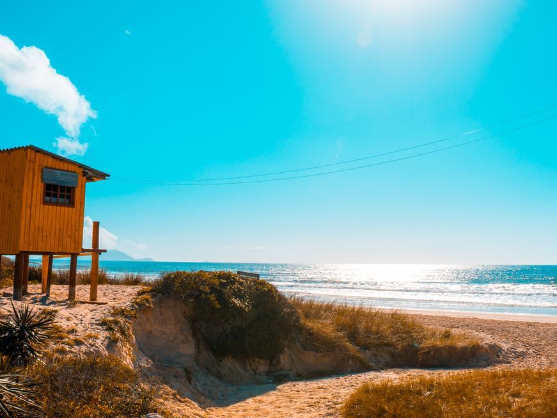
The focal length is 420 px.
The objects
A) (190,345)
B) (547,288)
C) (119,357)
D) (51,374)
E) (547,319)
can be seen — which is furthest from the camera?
(547,288)

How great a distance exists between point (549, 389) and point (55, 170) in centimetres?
1364

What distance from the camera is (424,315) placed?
1054 inches

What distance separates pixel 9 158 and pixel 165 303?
5892mm

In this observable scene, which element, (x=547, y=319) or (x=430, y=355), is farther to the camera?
(x=547, y=319)

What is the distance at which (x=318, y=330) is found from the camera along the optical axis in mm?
14142

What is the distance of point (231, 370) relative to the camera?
1244 cm

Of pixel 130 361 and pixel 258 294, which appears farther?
pixel 258 294

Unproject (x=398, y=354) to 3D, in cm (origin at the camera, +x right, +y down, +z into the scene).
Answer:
(405, 492, 1374)

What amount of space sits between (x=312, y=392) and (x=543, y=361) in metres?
8.56

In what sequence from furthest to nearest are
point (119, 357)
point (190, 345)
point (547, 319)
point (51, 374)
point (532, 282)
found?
1. point (532, 282)
2. point (547, 319)
3. point (190, 345)
4. point (119, 357)
5. point (51, 374)

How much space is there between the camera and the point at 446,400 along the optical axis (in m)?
7.65

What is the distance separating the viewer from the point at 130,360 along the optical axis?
32.2 feet

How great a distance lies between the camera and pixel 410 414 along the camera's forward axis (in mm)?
7161

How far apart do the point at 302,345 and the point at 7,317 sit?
800 cm

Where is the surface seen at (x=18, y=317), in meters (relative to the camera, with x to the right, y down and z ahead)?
(-4.61, 1.97, 8.19)

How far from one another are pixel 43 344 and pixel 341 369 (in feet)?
27.5

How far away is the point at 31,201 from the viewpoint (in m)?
12.5

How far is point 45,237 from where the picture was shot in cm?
1287

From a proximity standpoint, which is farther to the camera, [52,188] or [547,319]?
[547,319]

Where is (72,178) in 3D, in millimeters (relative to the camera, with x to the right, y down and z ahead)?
(-6106, -883, 13562)

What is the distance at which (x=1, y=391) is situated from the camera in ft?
16.2

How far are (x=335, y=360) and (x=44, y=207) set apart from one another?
31.9 feet
